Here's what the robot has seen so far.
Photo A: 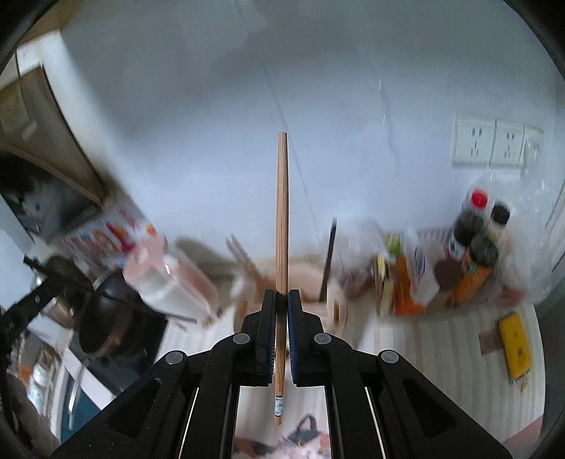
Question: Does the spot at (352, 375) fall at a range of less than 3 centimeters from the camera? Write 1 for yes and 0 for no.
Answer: 0

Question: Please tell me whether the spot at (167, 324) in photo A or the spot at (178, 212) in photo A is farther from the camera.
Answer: The spot at (167, 324) in photo A is further away.

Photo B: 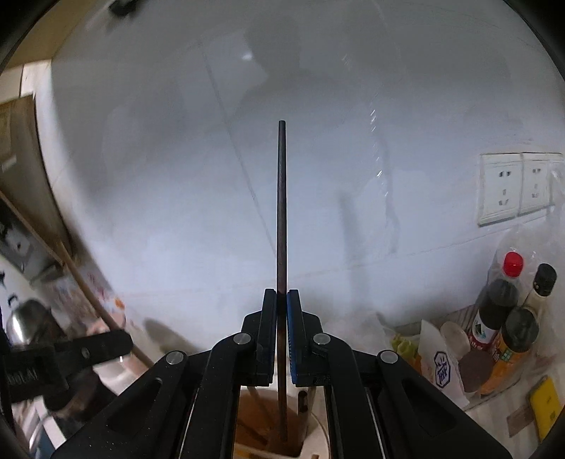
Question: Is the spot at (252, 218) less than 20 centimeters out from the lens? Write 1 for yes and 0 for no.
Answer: 0

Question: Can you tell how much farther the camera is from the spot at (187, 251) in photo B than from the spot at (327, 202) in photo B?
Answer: It's 5.7 centimeters farther away.

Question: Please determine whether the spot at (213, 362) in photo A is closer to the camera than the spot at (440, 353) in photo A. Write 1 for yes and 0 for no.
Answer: 1

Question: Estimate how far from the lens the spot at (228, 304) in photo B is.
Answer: 30.8 centimeters, roughly.

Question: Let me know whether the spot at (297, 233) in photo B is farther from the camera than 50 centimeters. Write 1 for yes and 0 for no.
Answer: 0

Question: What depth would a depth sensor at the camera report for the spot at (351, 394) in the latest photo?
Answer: Around 4.8 centimeters.

